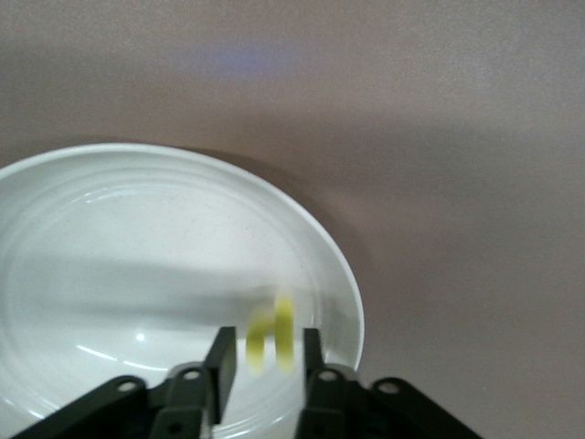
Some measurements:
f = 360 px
Ranking pixel (498,366) and pixel (356,328) by depth, the farther comes out as pixel (498,366).
The beige plate at (138,239) and pixel (120,383) sit about 72 mm from each other.
The distance from the camera to pixel (123,74) is 140 mm.
Between pixel (558,268) and the beige plate at (138,239), the lens is nearest to the beige plate at (138,239).
From the viewpoint of this photo, pixel (337,411) is 94 mm away.
Pixel (109,386) and pixel (498,366) sit about 226 mm from each other.
